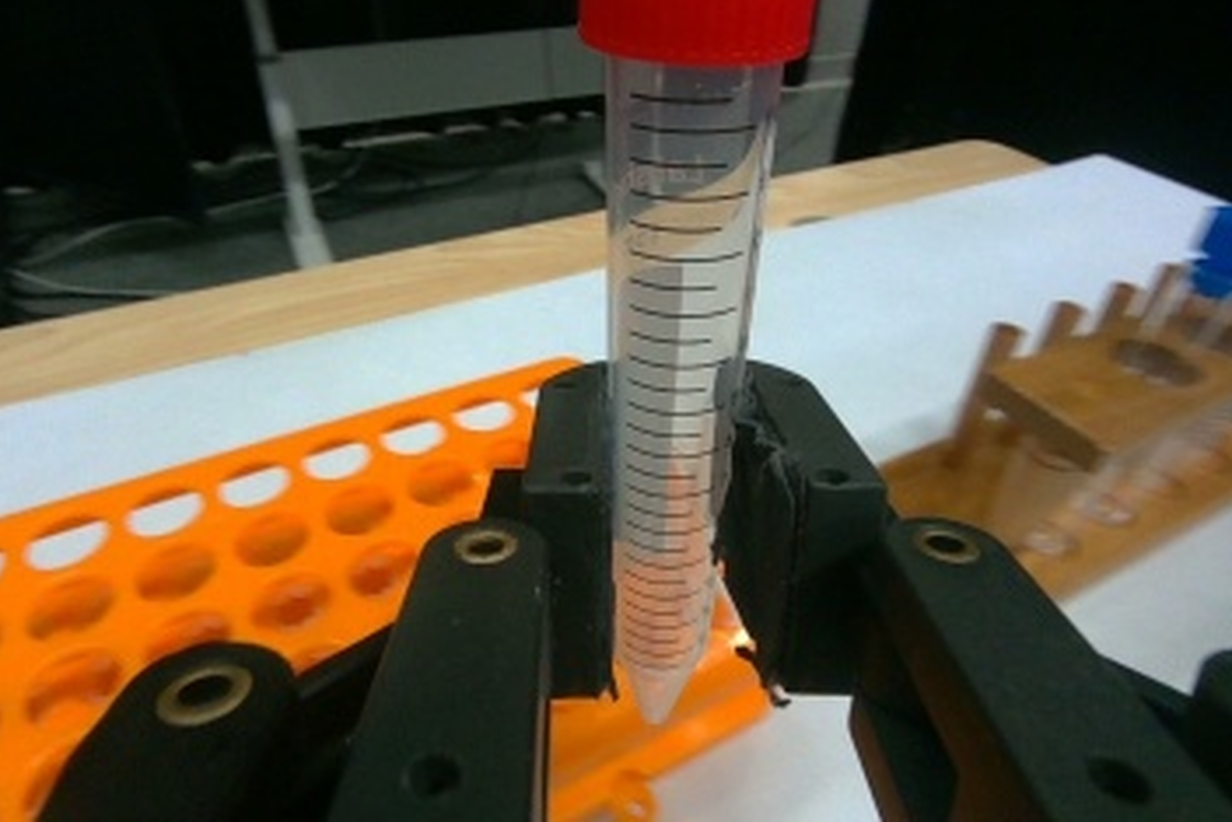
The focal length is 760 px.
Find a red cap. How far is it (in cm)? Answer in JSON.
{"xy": [652, 22], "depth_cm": 6.1}
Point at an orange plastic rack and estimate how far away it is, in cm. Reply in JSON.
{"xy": [250, 547], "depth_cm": 19.2}
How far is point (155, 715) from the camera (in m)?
0.06
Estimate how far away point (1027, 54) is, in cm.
113.5
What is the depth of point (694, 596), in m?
0.10
